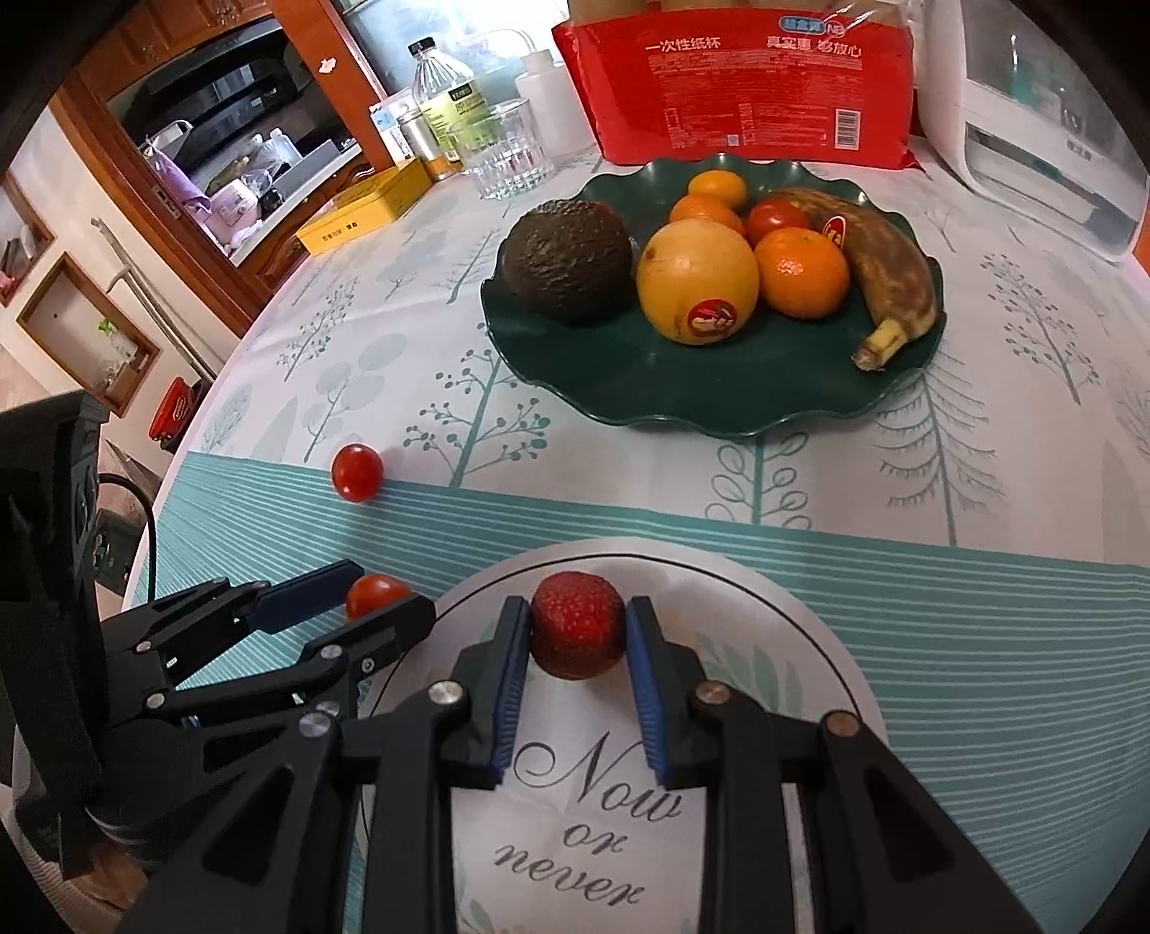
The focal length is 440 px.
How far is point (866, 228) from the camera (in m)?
0.14
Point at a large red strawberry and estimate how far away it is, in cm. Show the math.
Location: (576, 611)
Opposite edges: (578, 571), (578, 680)
Span in the image = 680 - 571 = 109 px
Actual span ≈ 3.1 cm
Distance = focal length · actual span / span in the image = 440 · 3.1 / 109 = 12.5 cm
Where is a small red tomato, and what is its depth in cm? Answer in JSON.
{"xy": [357, 468], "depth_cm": 19.1}
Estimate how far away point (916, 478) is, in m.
0.13
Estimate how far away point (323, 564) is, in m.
0.20
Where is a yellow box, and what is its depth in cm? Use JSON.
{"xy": [381, 199], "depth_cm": 38.0}
